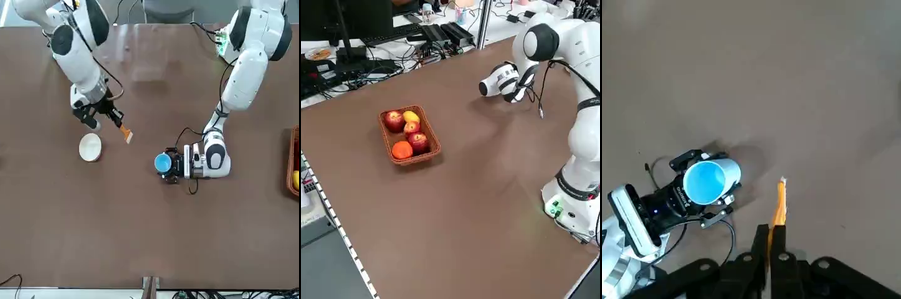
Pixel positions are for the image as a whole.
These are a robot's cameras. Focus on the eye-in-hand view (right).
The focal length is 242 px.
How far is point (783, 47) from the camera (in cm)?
40.0
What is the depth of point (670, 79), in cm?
46.9
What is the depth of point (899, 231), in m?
0.408
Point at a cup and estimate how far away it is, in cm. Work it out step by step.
Position in the image: (704, 181)
Edges: (687, 195), (734, 161)
Size in the image = √((734 - 687)² + (195 - 161)²) = 58 px
Real size ≈ 9.8 cm
Distance = focal length · real size / size in the image = 242 · 9.8 / 58 = 40.9 cm
